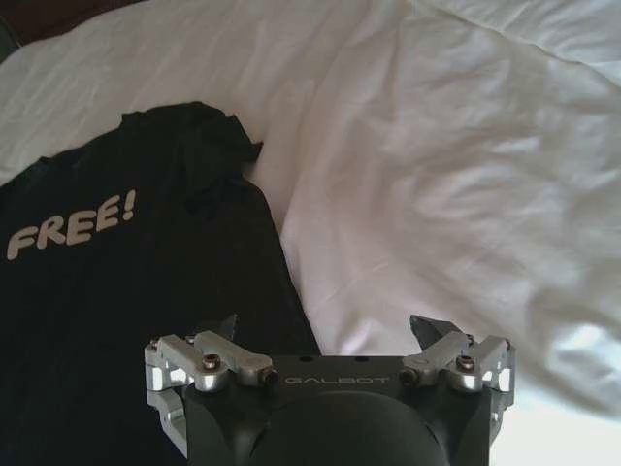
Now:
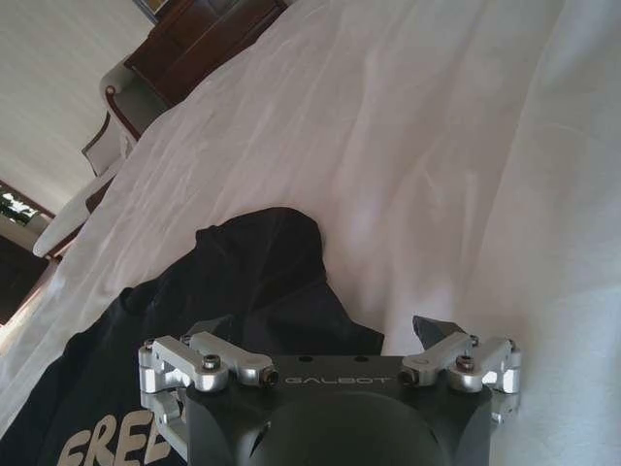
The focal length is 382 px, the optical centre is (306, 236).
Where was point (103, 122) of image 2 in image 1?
out of view
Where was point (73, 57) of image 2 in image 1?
out of view
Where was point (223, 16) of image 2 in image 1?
out of view
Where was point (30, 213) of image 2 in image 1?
out of view
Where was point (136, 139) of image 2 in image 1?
out of view
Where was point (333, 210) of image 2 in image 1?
[234, 104]
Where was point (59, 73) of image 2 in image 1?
out of view
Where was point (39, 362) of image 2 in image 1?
out of view
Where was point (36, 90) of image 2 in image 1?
out of view
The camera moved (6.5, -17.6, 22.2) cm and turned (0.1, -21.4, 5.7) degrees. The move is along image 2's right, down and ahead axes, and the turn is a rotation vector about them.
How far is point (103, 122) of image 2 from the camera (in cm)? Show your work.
Same point in image 1: out of view, so can't triangulate
Estimated depth: about 342.4 cm
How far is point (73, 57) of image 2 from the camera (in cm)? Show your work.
Same point in image 1: out of view, so can't triangulate
Estimated depth: about 306.2 cm
